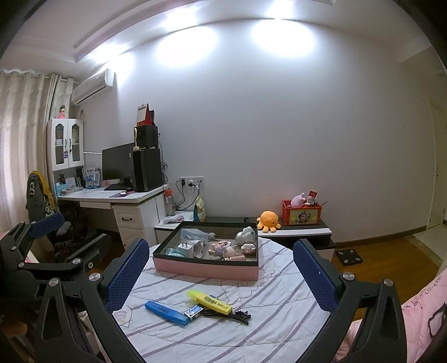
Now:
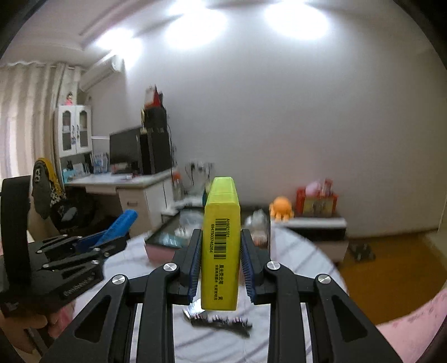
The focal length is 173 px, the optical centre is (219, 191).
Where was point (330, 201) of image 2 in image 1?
[315, 210]
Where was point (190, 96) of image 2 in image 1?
[180, 113]
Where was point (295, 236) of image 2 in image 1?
[281, 245]
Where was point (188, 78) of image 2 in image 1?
[179, 96]
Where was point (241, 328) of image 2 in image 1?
[241, 318]
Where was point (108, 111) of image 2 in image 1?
[100, 126]
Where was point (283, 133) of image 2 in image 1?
[269, 148]
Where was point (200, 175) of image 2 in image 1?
[190, 190]
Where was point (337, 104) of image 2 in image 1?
[320, 118]
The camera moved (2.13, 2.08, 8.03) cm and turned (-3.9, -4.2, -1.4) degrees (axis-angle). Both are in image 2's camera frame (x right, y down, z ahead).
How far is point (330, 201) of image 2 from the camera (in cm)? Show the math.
Match in image 1: (315, 210)
Lens distortion: too large to triangulate
Depth by eye ~ 112.3 cm
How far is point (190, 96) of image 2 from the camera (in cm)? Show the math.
Match in image 1: (180, 113)
Lens distortion: too large to triangulate
Depth by eye ~ 138.4 cm
